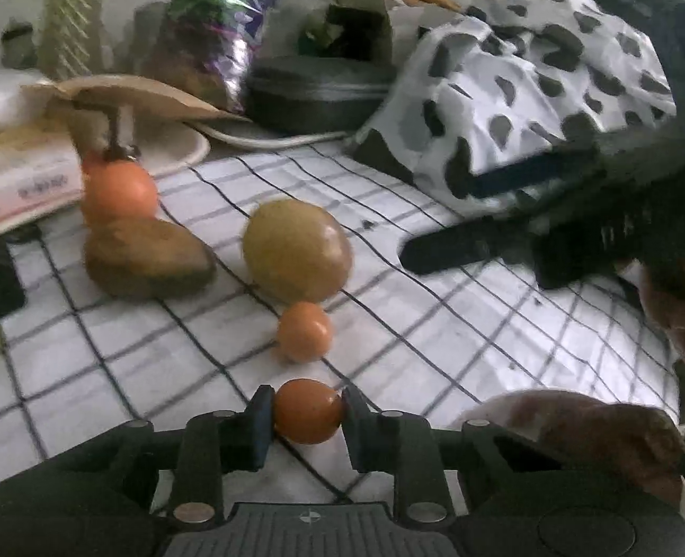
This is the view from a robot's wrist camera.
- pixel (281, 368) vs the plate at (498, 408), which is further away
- Pixel (281, 368)
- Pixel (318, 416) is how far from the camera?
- Approx. 5.3in
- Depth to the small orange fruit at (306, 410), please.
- Approx. 5.3in
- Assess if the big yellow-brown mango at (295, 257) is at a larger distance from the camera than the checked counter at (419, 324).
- No
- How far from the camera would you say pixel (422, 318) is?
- Approx. 9.2in
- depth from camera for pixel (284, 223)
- Approx. 7.7in
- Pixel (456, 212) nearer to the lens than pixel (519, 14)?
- Yes
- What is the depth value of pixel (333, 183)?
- Approx. 13.6in
